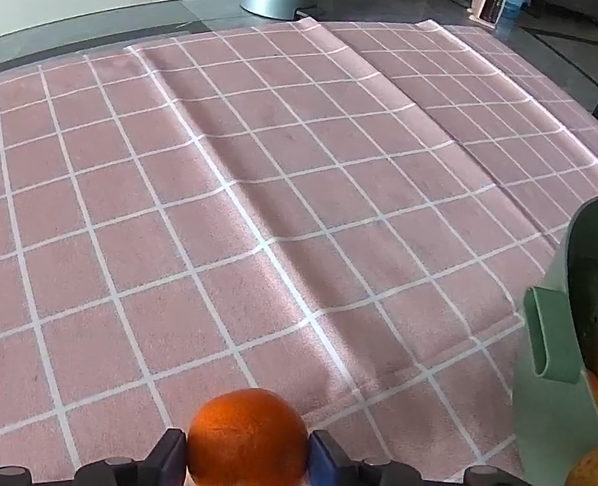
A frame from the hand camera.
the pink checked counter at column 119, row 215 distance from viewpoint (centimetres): 24.4
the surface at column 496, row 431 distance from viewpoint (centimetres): 20.0
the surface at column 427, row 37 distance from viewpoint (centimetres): 49.3
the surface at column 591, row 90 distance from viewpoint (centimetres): 175.6
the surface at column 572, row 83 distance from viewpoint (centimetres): 172.5
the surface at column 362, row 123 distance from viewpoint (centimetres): 34.2
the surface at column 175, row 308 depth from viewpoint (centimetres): 21.3
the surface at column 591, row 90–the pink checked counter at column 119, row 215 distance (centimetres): 213.1
